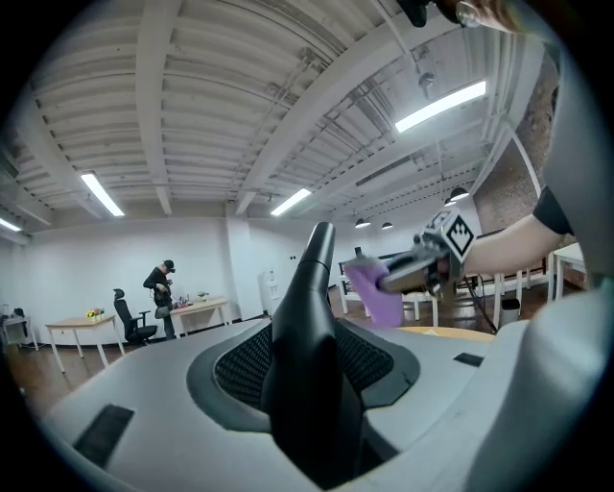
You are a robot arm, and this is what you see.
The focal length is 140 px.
Operator: Is pixel [334, 282] more distant from the camera than 8 ft?
Robot: Yes.
Operator: Which is closer: pixel [187, 253], pixel [291, 128]?
Robot: Pixel [291, 128] is nearer the lens.
Operator: How far is pixel [219, 205] beyond pixel [234, 183] as seen from the camera?
Robot: Pixel [219, 205] is 1.6 ft farther back.
Operator: what depth is pixel [237, 240] at
Robot: About 10.4 ft from the camera.
Operator: Pixel [178, 259] — depth?
Robot: 7.9 ft or so.
Operator: What's the spatial distance between pixel [178, 259] and pixel [334, 282]?
Robot: approx 14.9 ft
